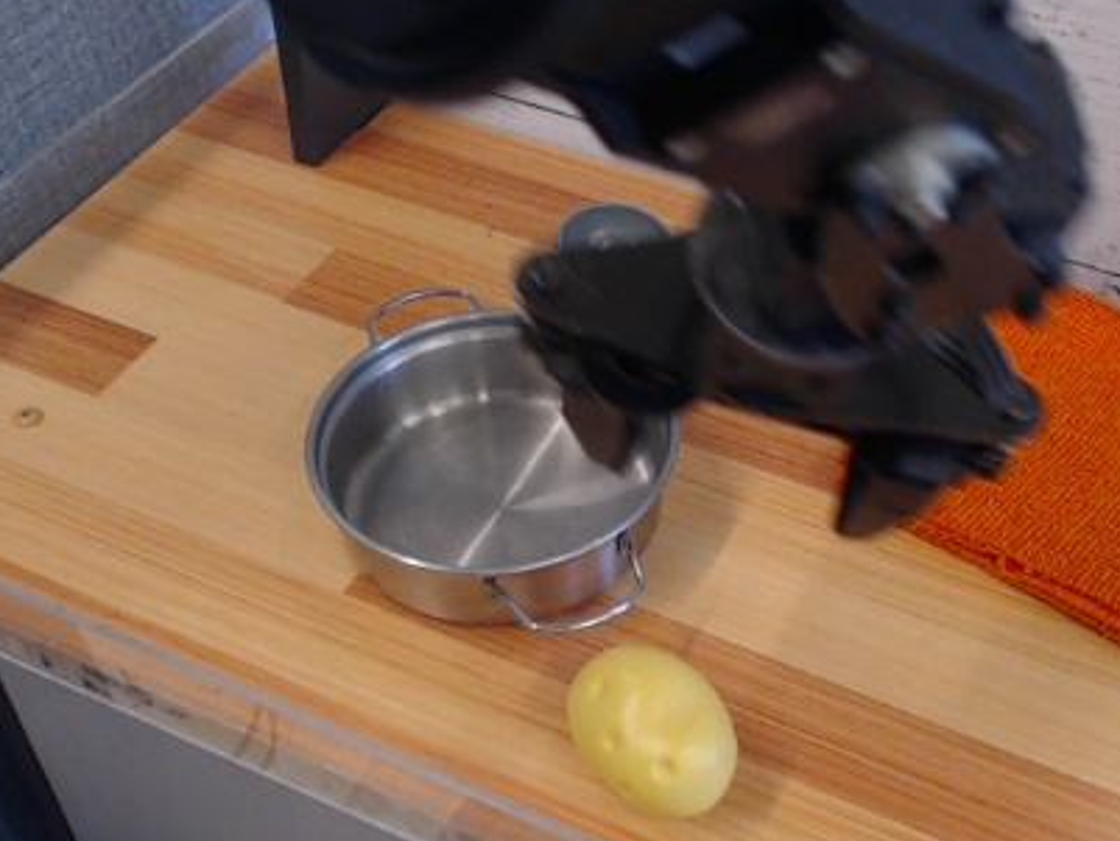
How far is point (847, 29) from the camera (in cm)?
17.8
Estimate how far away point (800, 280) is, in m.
0.249
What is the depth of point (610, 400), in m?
0.333
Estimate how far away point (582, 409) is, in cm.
33.8
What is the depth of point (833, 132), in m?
0.196
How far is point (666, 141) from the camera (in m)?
0.191
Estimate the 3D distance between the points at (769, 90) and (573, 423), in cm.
17.0
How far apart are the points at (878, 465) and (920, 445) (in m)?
0.010
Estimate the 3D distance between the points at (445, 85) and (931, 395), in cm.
18.1
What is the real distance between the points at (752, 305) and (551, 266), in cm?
6.1
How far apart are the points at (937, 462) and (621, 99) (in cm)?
15.5
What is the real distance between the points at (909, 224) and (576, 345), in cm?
12.4
